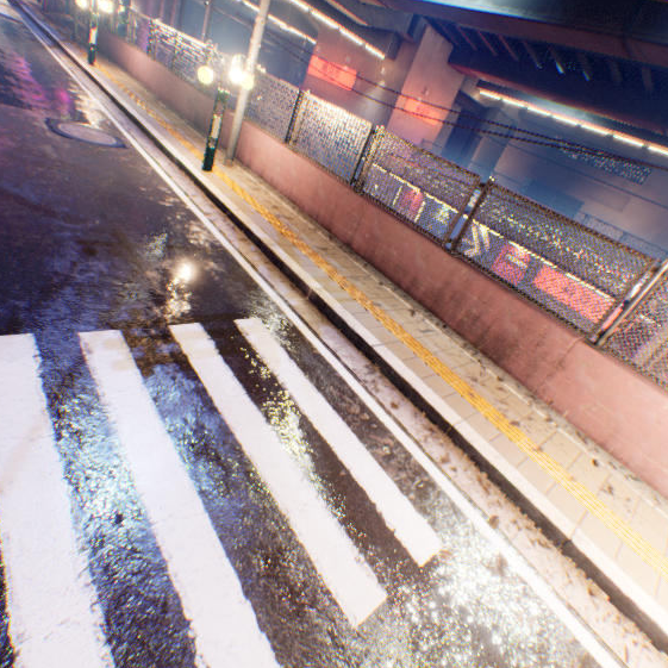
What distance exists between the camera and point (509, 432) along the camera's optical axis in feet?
14.5

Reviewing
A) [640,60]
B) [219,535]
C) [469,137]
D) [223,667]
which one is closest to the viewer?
[223,667]

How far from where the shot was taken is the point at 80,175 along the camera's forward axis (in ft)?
21.0

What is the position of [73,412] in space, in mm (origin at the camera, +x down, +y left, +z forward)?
(578, 1933, 2926)

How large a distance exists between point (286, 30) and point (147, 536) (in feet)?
223

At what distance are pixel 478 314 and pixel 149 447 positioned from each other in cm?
478

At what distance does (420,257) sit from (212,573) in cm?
541

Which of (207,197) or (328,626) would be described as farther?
(207,197)

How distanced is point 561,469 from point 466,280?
116 inches

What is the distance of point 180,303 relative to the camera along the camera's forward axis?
4521 mm

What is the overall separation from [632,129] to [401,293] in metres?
29.9

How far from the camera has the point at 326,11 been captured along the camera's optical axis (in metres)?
23.1

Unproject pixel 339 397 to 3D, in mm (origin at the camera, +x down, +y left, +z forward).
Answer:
(680, -71, 4179)

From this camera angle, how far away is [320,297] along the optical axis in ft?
18.1

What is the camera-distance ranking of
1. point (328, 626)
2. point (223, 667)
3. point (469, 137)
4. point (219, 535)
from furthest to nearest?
point (469, 137)
point (219, 535)
point (328, 626)
point (223, 667)

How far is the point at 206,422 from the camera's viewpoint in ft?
10.8

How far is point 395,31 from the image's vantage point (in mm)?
25067

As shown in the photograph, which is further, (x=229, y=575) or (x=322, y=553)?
(x=322, y=553)

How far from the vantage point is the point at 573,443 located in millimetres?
4748

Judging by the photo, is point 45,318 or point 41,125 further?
point 41,125

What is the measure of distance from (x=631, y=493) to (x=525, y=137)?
51.6 m

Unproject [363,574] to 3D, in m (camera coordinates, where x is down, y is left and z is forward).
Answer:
(1.67, -0.21, 2.72)

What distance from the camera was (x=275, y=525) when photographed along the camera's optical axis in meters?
2.78
